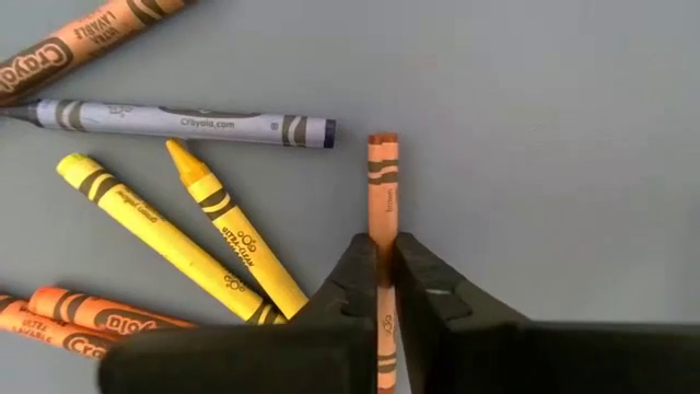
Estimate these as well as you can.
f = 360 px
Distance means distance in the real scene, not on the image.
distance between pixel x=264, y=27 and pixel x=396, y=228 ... 6.5 cm
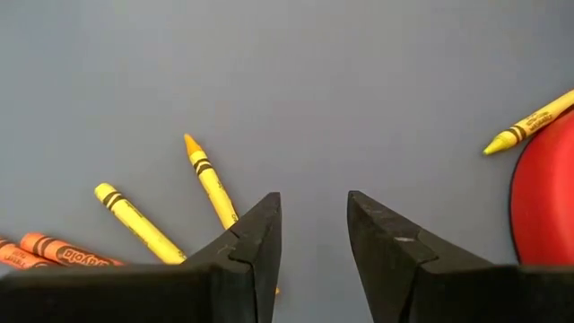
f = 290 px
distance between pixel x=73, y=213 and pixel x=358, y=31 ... 18.9 cm
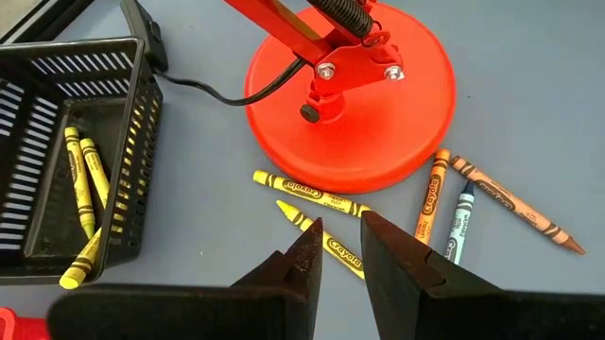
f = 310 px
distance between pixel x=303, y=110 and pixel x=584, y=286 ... 19.7 cm
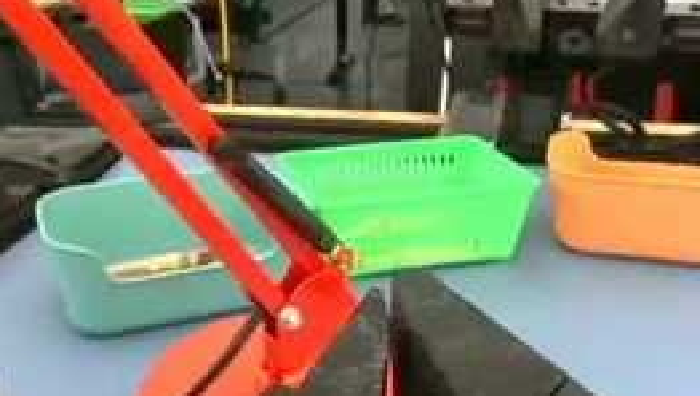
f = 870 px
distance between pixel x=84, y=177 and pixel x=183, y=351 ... 32.2 cm
